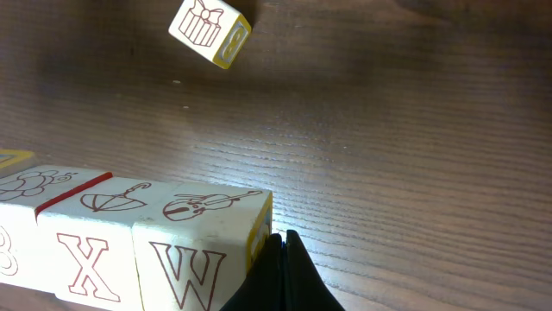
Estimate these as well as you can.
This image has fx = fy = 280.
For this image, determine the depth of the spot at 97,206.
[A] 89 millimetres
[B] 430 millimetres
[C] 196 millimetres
A
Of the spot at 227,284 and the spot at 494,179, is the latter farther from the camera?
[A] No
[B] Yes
B
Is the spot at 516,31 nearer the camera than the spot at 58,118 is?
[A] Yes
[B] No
A
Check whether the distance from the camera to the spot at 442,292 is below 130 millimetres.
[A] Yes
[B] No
B
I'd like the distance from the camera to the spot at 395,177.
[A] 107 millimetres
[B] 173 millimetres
B
